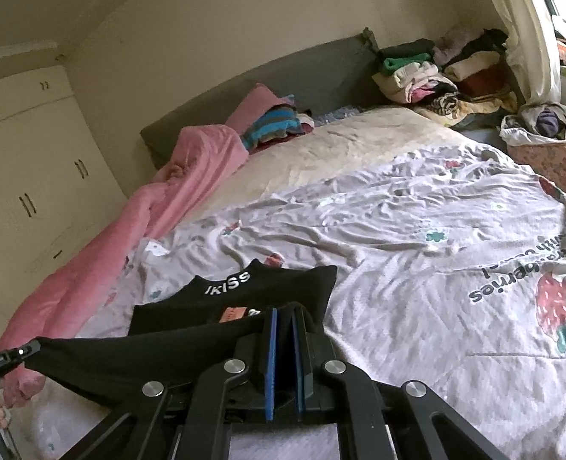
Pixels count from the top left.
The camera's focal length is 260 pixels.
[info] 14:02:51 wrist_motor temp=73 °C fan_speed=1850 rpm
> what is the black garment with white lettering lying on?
the patterned bed sheet
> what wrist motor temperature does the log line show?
the log shows a wrist motor temperature of 73 °C.
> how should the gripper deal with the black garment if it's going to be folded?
spread it flat first, gently
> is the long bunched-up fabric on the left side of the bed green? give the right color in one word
pink
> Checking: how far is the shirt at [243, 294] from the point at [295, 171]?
Just about 666 mm.
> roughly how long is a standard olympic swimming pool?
50 meters
